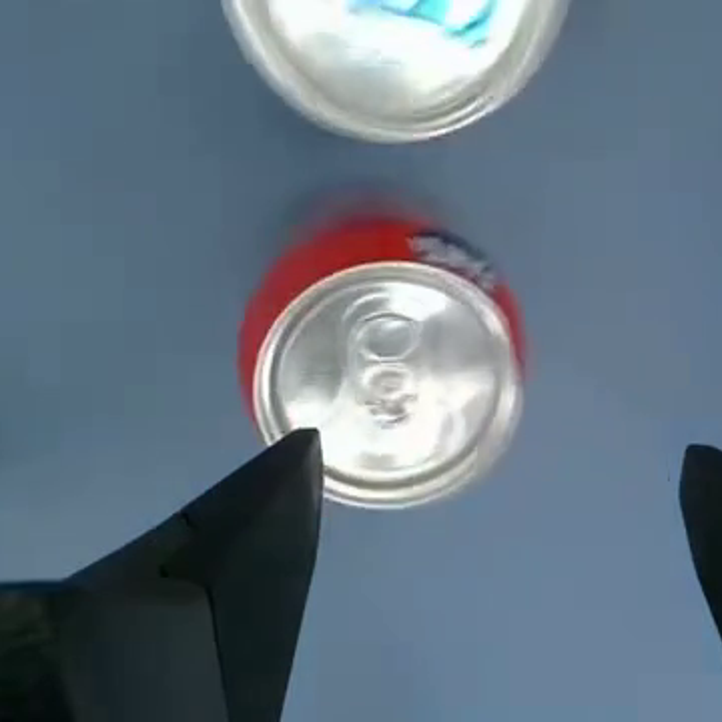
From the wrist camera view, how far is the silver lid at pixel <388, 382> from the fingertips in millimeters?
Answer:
45 millimetres, roughly.
